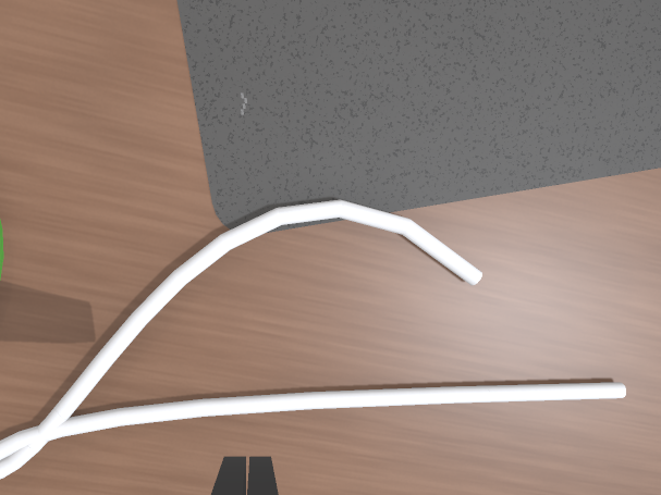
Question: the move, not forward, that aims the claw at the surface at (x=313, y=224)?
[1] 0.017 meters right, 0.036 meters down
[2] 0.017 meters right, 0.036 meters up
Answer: [2]

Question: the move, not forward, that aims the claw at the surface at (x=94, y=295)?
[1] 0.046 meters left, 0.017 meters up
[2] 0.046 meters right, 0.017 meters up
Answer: [1]

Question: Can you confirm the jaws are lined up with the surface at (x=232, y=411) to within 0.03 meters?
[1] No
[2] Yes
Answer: [2]

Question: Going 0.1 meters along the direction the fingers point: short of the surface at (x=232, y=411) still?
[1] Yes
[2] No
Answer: [2]

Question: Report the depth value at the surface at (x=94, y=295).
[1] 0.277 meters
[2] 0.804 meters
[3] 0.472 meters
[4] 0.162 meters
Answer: [4]

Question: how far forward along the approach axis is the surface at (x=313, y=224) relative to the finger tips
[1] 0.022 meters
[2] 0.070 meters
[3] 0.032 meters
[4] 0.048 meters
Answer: [2]

